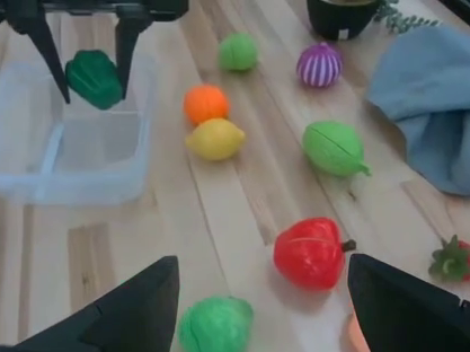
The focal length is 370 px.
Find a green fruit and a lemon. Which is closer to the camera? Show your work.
Green fruit: pixel (237, 49), depth ≈ 45.7 cm
Lemon: pixel (214, 140), depth ≈ 37.3 cm
Comparison: 37.3 < 45.7
Closer to the camera: lemon
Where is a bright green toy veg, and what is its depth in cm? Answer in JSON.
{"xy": [214, 325], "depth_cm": 26.1}
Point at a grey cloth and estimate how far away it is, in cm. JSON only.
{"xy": [462, 99], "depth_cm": 35.9}
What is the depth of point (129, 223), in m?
0.36
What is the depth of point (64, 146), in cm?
42.0
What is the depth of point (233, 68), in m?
0.47
